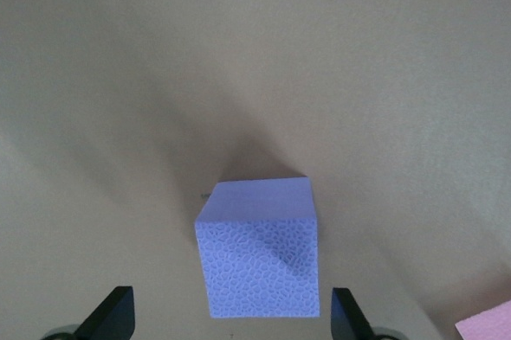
Question: Scanning this photo from bottom to top, which of the purple block at (x=255, y=226) or the pink block at (x=496, y=332) do you reach last?
1. the purple block
2. the pink block
Answer: 1

Question: Were the wrist camera rolled upside down about its lens axis, would the purple block at (x=255, y=226) show up to the right or left of the pink block at (x=496, y=332)?
1. right
2. left
Answer: 1

Question: Dragging the mouse pointer from the pink block at (x=496, y=332) to the purple block at (x=255, y=226) in this image, which way would it move, right or left?
1. right
2. left
Answer: 2

Question: Taking the top-left corner as the origin, which would have the maximum y pixel coordinate, the purple block at (x=255, y=226) or the pink block at (x=496, y=332)?
1. the pink block
2. the purple block
Answer: 1

